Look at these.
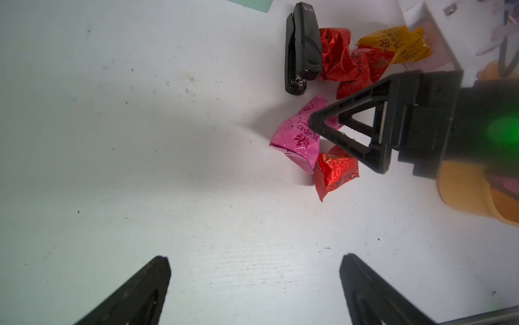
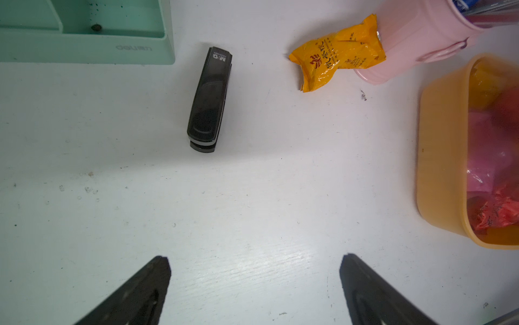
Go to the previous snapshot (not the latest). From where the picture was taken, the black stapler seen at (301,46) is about 21.7 cm away.
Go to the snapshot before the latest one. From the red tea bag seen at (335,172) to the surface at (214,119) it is 15.4 cm.
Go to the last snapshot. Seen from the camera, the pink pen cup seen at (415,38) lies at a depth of 20.0 cm.
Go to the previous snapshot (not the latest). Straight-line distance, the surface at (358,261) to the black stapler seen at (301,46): 21.5 cm.
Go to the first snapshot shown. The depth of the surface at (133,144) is 19.3 cm.
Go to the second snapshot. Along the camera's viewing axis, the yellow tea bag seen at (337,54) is 21.6 cm out.
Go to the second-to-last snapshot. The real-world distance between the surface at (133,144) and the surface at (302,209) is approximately 21.3 cm.
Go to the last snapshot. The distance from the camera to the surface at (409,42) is 20.6 cm.
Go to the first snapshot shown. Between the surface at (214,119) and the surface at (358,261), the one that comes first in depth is the surface at (358,261).
